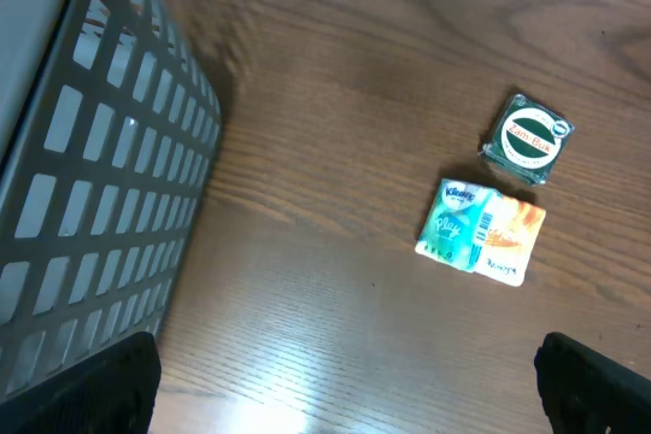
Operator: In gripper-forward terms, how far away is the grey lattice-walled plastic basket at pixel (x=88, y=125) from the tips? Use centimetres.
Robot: 10.0 centimetres.
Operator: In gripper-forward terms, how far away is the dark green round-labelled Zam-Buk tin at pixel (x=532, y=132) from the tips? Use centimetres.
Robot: 28.8 centimetres.
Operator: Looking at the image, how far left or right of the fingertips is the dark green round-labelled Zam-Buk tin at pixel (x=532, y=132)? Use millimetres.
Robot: Right 173 millimetres.
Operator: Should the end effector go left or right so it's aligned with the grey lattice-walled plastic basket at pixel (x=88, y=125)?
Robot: Left.
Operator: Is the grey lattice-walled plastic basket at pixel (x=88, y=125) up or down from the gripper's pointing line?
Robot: Up.
